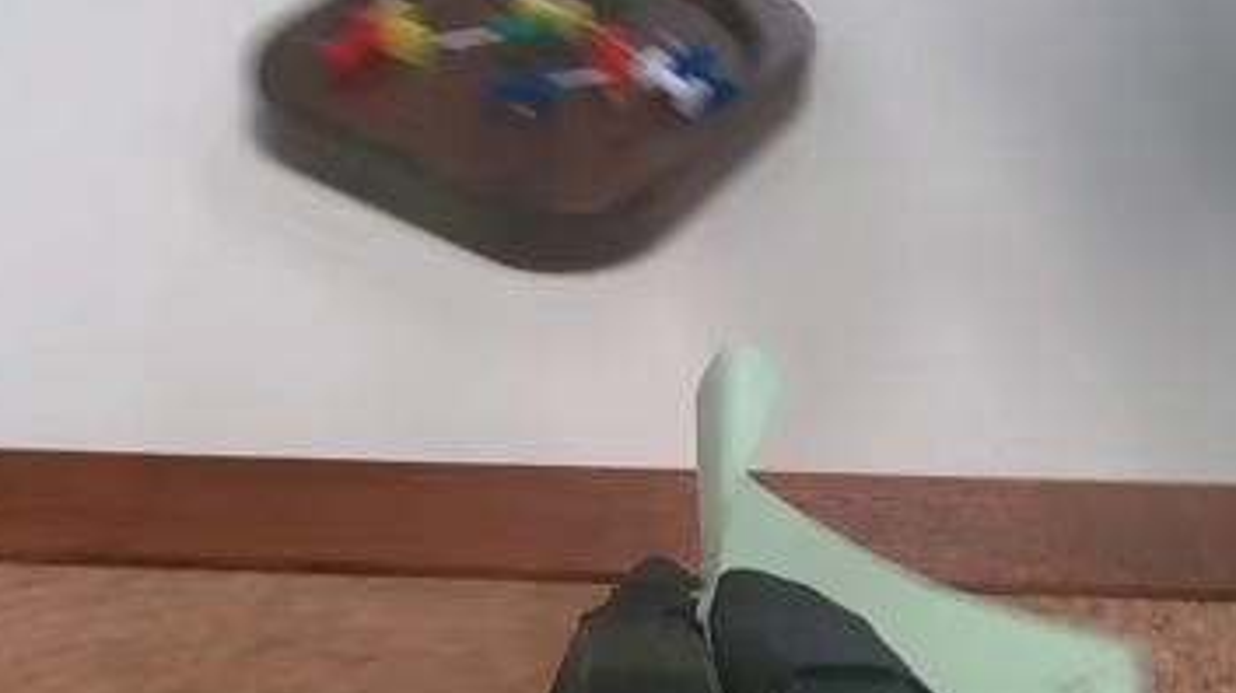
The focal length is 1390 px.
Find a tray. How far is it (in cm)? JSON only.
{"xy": [523, 218], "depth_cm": 23.2}
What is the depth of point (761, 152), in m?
0.261
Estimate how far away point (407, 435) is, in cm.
21.1
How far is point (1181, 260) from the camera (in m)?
0.243
